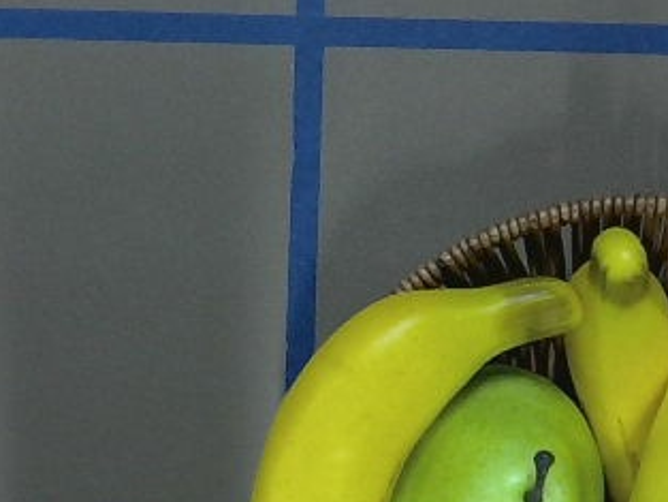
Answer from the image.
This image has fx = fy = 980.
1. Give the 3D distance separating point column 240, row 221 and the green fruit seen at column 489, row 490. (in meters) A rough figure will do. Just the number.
0.14
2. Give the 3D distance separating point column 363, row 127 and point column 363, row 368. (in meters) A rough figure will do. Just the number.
0.10
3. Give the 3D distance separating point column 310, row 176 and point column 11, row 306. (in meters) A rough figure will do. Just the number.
0.12
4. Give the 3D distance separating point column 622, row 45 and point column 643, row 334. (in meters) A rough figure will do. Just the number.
0.11
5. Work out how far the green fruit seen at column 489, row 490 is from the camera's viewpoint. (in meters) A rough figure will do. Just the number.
0.27
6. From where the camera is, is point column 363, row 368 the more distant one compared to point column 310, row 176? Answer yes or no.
no
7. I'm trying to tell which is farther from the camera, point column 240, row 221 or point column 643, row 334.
point column 240, row 221
